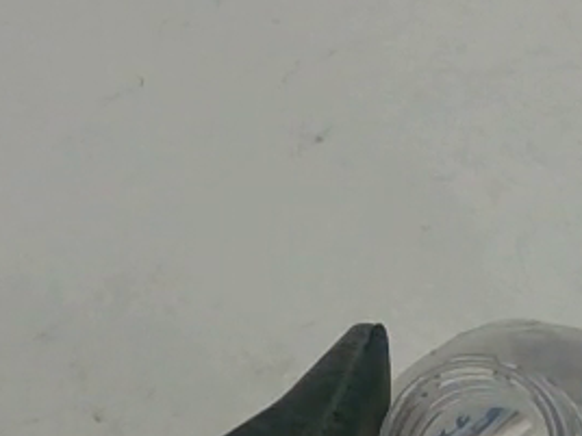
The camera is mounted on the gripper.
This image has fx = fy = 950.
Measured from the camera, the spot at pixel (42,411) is 40.1 cm away.
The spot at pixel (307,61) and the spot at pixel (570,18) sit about 12.1 cm from each other.
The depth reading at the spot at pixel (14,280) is 43.4 cm.
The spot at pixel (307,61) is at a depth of 44.0 cm.
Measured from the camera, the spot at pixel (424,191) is 39.0 cm away.
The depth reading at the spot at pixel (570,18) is 40.7 cm.
